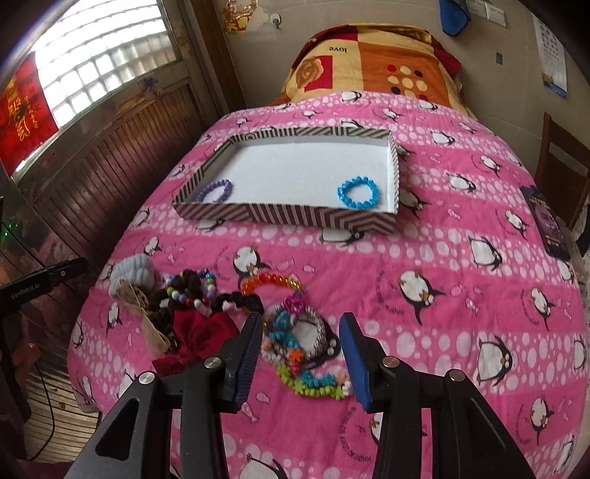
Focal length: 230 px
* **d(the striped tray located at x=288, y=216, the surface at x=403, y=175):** 19.6 cm
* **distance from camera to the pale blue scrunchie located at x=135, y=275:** 24.2 cm
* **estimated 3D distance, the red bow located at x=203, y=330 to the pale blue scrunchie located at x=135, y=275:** 13.7 cm
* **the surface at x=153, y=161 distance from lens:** 52.4 cm
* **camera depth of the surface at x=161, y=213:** 36.6 cm
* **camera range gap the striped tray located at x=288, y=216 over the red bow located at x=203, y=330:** 7.0 cm
